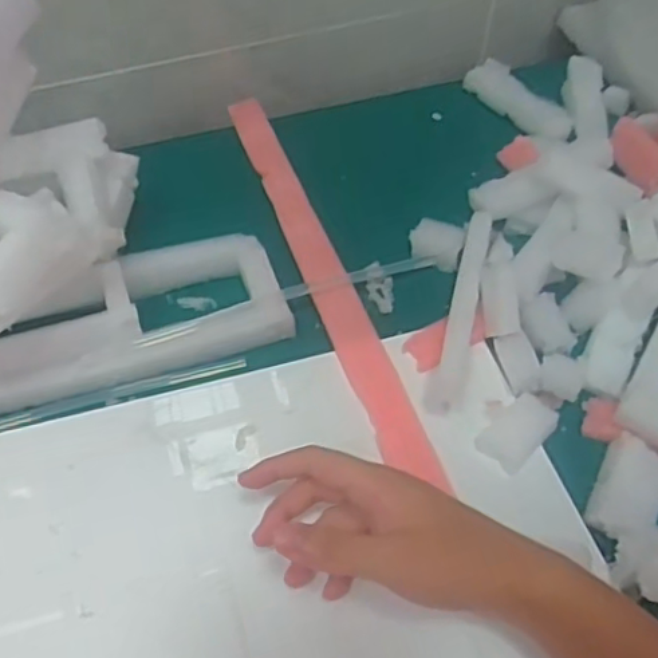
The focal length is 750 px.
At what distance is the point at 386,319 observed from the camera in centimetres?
55.1

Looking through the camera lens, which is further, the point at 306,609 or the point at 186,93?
the point at 186,93

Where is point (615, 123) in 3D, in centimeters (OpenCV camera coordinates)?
(24.6, -17.6, 66.1)

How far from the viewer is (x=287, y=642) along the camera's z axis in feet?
1.307

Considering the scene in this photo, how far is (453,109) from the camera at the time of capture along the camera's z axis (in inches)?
27.52

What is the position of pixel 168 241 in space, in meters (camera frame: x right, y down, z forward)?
(-0.129, -0.070, 0.596)

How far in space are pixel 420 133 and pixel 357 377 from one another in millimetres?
280

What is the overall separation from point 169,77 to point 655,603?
0.595 meters

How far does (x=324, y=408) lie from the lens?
0.499 m

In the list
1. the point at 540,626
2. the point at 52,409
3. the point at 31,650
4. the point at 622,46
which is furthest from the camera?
the point at 622,46

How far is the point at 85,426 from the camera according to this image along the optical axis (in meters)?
0.488

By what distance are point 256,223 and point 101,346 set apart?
0.169 m

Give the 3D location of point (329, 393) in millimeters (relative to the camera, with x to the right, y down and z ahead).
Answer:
(0, 44, 506)

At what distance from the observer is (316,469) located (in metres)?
0.399

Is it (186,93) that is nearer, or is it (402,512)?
(402,512)

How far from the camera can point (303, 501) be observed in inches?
16.47

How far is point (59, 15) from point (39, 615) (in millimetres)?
445

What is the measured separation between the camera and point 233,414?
500mm

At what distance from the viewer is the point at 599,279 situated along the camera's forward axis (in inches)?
20.32

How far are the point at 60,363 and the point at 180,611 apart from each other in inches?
7.39

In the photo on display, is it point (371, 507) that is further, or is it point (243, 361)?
point (243, 361)

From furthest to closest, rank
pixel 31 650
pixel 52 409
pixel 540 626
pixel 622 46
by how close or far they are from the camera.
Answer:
pixel 622 46 > pixel 52 409 > pixel 31 650 > pixel 540 626

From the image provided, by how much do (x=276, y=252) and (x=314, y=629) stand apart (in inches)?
11.34
